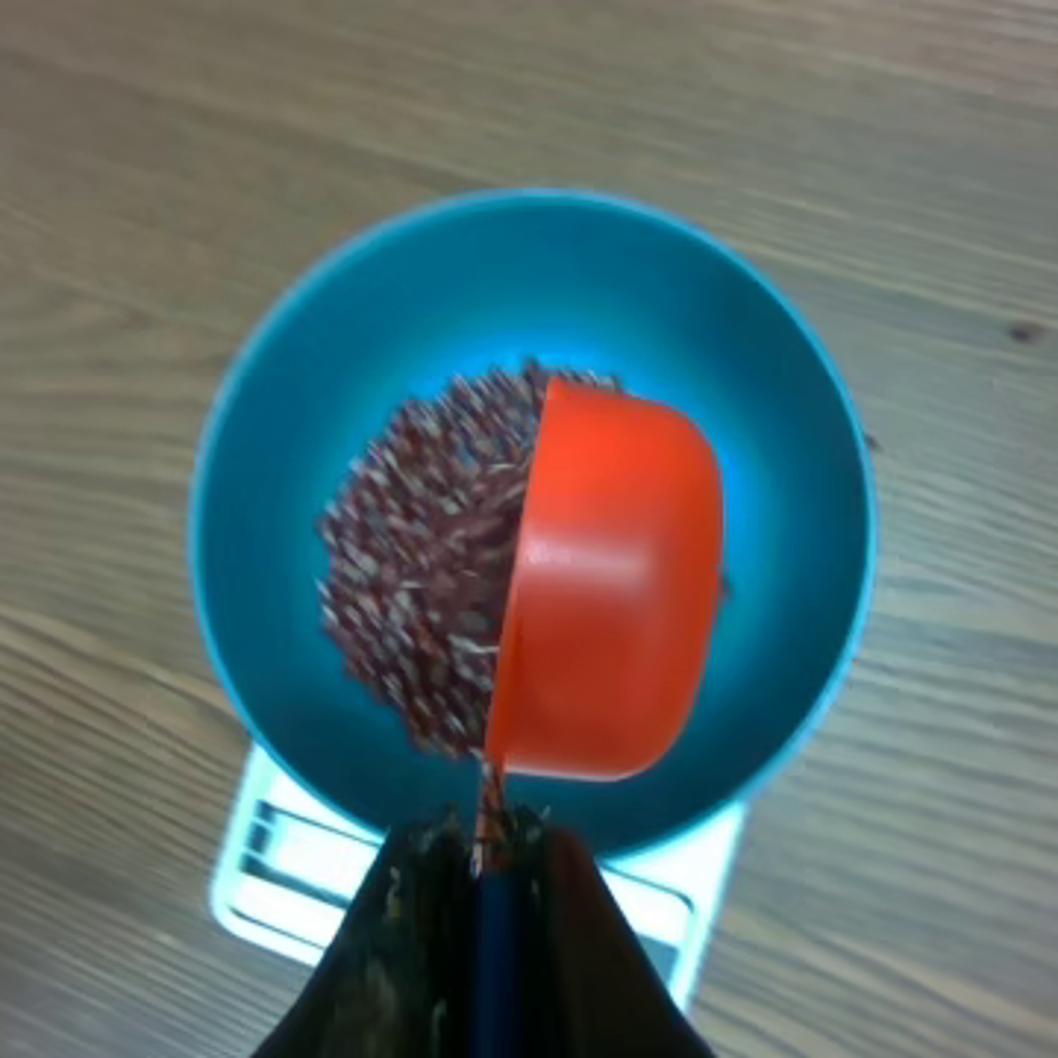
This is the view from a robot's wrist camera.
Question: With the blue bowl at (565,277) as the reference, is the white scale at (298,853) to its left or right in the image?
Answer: left

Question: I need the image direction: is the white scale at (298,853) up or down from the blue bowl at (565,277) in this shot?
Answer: down

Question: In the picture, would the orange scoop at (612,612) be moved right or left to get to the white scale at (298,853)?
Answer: left

